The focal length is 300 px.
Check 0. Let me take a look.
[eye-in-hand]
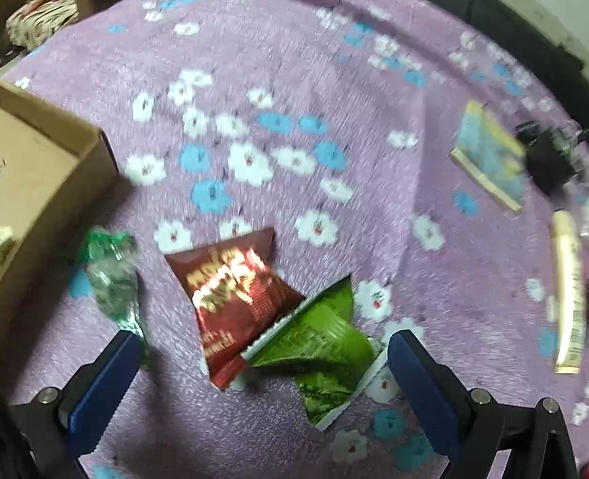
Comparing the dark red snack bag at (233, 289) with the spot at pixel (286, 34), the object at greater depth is the spot at pixel (286, 34).
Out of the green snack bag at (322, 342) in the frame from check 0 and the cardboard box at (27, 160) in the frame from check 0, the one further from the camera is the cardboard box.
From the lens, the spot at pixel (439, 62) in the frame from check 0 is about 0.26 m away.
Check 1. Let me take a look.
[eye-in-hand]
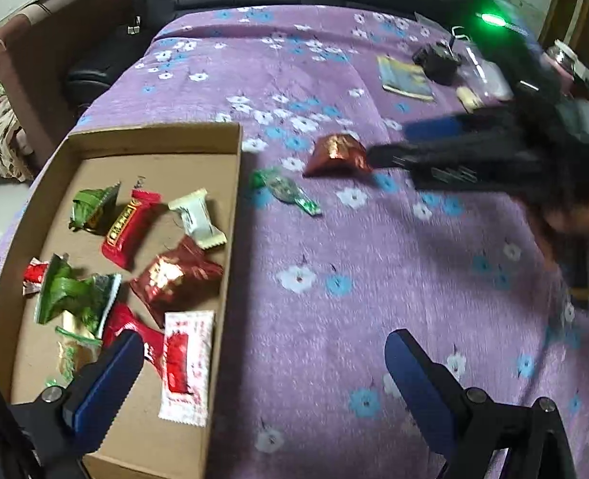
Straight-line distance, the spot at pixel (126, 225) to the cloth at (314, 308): 0.16 m.
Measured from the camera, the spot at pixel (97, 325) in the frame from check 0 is 0.11 m away.
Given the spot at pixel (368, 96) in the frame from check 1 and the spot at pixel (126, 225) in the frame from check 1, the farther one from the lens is the spot at pixel (368, 96) in the frame from check 1.
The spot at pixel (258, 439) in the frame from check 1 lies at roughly 0.16 m from the camera.
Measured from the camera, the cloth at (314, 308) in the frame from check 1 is 0.21 m away.
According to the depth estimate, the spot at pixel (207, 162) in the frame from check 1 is 0.27 m from the camera.
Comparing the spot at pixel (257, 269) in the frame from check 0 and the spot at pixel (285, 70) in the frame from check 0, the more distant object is the spot at pixel (285, 70) in the frame from check 0.
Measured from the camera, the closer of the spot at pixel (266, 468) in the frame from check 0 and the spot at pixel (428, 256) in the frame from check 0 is the spot at pixel (266, 468) in the frame from check 0.
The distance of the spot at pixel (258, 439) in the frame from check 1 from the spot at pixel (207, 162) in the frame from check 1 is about 0.25 m.
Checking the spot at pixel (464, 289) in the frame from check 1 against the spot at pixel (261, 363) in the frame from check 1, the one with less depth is the spot at pixel (261, 363) in the frame from check 1.
